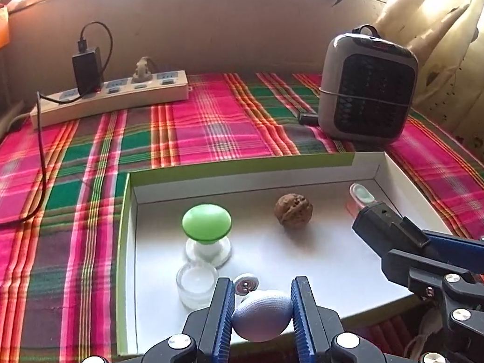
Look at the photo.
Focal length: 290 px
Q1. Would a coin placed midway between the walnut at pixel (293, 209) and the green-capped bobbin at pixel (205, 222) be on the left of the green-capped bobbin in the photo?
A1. no

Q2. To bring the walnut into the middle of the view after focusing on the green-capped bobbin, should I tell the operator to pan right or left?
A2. right

